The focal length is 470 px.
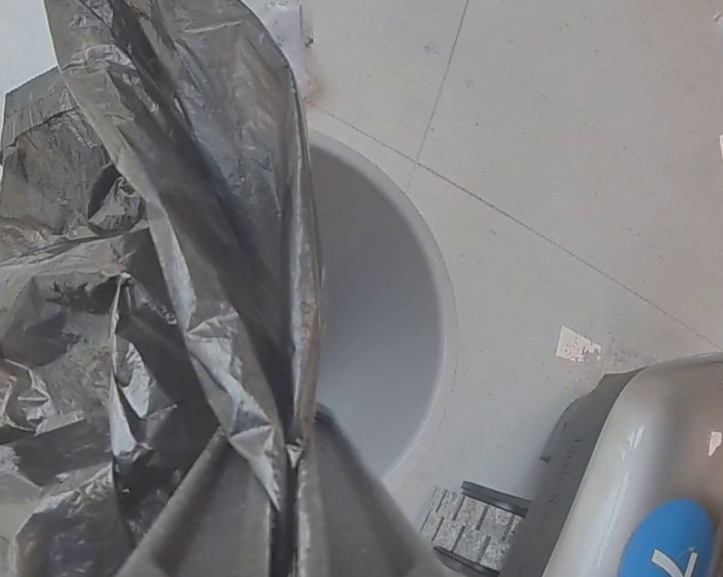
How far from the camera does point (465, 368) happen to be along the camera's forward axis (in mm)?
567

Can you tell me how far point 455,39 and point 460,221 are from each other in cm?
28.9

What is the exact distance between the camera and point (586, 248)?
2.200 feet

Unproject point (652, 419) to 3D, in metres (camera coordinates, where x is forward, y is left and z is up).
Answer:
(0.346, -0.221, -0.108)

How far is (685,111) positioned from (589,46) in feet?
0.937

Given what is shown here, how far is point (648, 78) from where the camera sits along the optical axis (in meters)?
0.822

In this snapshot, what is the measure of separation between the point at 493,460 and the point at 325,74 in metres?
0.513

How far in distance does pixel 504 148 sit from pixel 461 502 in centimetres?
45.3

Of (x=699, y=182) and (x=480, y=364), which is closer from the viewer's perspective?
(x=480, y=364)

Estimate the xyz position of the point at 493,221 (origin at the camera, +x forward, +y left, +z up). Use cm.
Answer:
(61.5, -17.3, 8.2)

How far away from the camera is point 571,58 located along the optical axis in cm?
73.5

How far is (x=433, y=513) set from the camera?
0.526 meters

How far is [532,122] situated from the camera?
0.673m

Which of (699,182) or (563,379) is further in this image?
(699,182)

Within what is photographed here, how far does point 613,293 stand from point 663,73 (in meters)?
0.538

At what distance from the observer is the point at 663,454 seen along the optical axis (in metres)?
0.330

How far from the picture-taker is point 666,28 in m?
0.909

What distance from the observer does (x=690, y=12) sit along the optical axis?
993mm

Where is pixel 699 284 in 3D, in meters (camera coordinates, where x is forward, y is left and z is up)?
(0.775, -0.599, -0.023)

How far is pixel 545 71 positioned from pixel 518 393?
0.495 meters
